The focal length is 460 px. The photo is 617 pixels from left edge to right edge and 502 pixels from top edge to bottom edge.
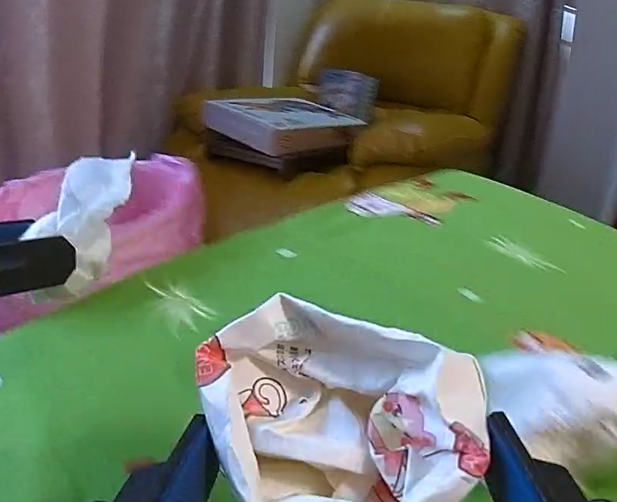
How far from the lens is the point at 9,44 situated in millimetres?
927

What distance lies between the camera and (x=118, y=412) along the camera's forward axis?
21.9 centimetres

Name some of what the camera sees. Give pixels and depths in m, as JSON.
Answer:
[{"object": "crumpled printed paper bag", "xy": [345, 421], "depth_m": 0.107}]

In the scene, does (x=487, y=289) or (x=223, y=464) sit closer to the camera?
(x=223, y=464)

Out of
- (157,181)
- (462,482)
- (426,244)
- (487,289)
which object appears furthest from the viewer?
(157,181)

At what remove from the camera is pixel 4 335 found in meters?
0.28

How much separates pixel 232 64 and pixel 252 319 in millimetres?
1728

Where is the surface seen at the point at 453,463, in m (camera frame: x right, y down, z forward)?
(0.029, 0.042, 0.083)

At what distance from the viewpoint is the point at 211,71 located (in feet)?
5.30

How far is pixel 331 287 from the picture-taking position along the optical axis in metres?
0.33

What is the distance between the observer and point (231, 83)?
1.70 meters

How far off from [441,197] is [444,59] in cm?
114.7

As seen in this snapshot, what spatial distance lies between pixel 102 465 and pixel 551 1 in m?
1.83

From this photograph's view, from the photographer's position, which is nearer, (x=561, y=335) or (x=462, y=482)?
(x=462, y=482)

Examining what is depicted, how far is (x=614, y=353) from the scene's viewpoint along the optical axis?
0.26 meters

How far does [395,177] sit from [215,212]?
0.51m

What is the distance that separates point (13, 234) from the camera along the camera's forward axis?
173 millimetres

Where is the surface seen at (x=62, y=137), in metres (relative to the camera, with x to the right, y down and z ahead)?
(-0.709, -0.340, 1.179)
